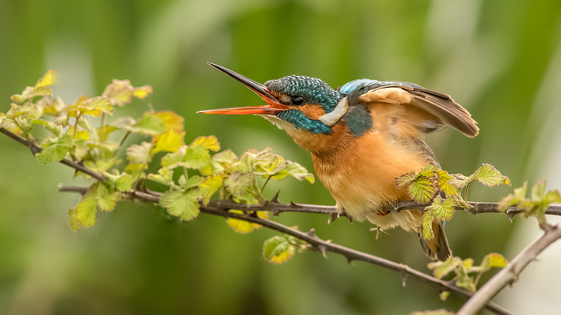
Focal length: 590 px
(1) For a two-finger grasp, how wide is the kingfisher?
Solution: 6.7 cm
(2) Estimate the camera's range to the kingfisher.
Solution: 30.2 cm
